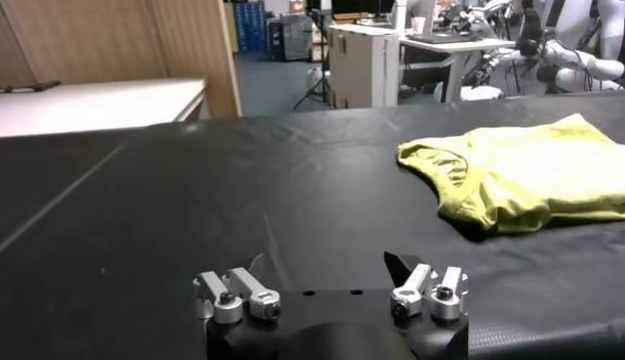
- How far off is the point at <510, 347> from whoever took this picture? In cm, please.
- 22.1 centimetres, roughly.
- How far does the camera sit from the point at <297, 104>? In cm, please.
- Maybe 357.2 centimetres.
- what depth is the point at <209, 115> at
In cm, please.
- Depth: 126.9 centimetres.
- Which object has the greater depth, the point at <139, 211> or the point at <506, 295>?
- My answer is the point at <139, 211>.
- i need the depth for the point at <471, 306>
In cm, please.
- 25.5 centimetres, roughly.
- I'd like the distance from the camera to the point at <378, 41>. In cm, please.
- Estimated at 125.0 centimetres.
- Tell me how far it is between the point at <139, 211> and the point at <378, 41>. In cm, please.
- 111.8 centimetres or so.
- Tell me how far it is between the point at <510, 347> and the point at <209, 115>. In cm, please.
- approx 123.1 centimetres
